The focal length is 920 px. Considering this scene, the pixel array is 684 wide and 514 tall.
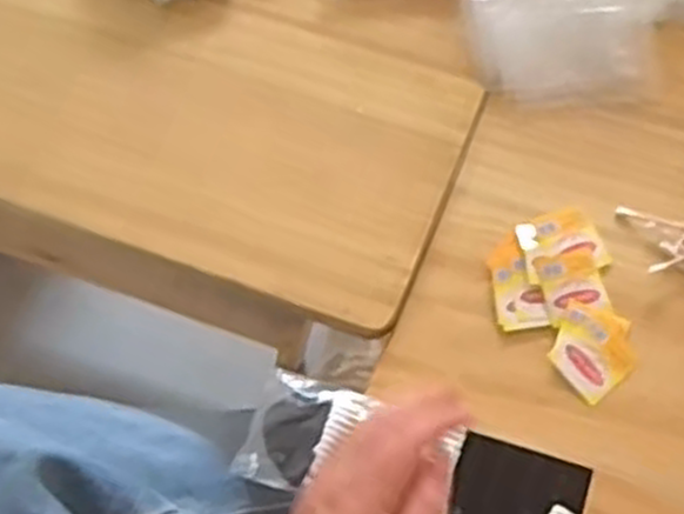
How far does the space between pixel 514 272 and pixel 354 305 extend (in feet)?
0.32

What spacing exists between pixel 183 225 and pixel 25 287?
1.980 ft

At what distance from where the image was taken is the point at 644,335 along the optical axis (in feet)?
1.75

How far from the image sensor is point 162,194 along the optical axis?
1.944 ft

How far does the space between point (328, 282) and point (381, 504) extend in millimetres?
171

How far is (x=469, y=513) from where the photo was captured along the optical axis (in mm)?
490

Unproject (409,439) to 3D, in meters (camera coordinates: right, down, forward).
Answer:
(0.032, 0.085, 0.430)

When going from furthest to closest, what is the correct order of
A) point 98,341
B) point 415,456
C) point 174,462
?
1. point 98,341
2. point 174,462
3. point 415,456

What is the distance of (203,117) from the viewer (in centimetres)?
60.7

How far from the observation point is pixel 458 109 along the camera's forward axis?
606 mm

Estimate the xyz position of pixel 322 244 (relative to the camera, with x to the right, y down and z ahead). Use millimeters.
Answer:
(-11, -8, 568)

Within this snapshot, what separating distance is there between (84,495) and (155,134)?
249 mm

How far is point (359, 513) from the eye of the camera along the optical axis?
0.41 m

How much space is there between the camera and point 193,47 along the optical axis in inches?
24.86

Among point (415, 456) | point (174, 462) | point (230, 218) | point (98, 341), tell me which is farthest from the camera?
point (98, 341)

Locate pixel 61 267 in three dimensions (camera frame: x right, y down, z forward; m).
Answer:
(-0.326, 0.012, 1.098)

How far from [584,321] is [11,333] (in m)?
0.79

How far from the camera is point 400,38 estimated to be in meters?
0.64

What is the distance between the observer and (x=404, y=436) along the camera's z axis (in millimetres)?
430

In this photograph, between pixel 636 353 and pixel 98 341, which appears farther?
pixel 98 341

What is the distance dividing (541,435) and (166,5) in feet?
1.27

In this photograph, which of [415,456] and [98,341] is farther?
[98,341]

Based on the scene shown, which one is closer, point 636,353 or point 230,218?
point 636,353
